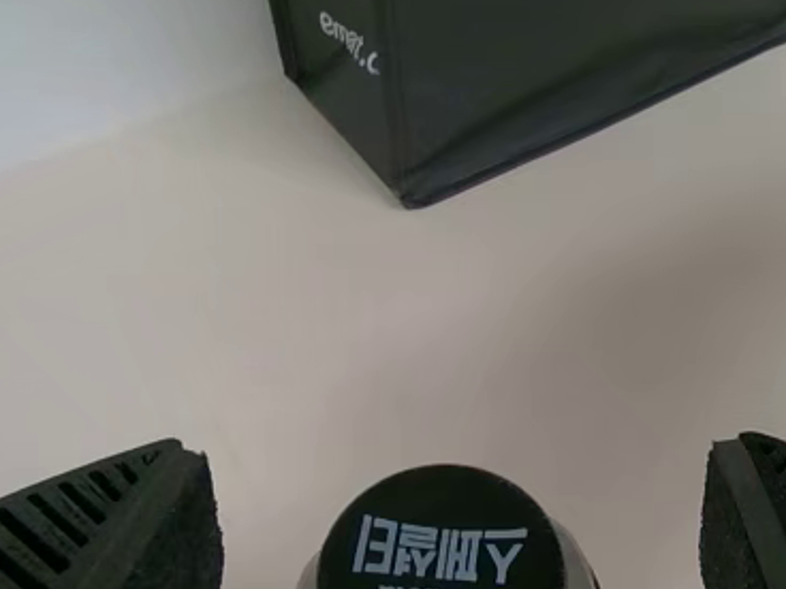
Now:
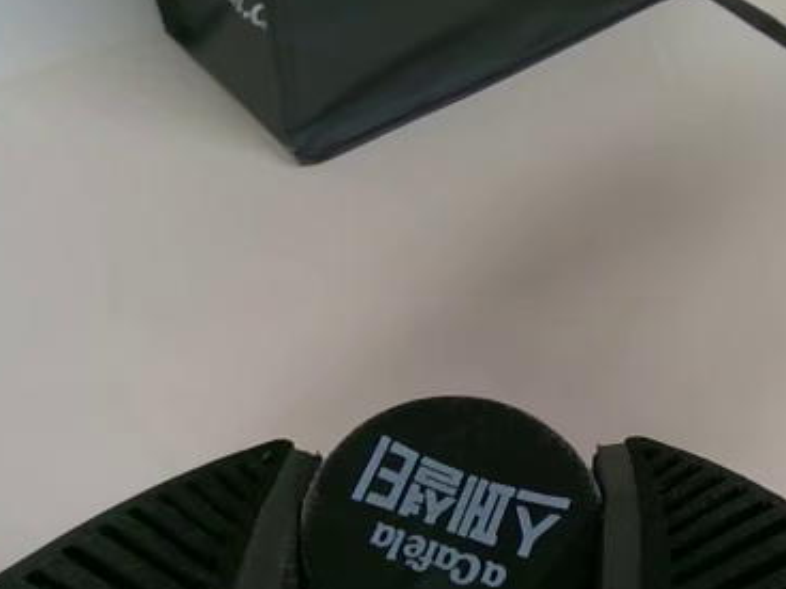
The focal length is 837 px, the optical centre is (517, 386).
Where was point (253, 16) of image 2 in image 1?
[368, 63]
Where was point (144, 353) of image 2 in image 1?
[248, 389]
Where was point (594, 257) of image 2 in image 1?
[696, 309]
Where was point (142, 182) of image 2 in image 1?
[255, 221]
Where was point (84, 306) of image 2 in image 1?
[195, 340]
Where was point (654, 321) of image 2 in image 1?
[756, 378]
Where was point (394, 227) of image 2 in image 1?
[494, 272]
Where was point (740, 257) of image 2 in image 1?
out of view
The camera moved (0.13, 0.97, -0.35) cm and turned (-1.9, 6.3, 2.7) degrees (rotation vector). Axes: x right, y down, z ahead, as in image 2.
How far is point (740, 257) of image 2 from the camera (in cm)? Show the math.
In image 1: out of view, so can't triangulate
Estimated depth ≈ 38.9 cm
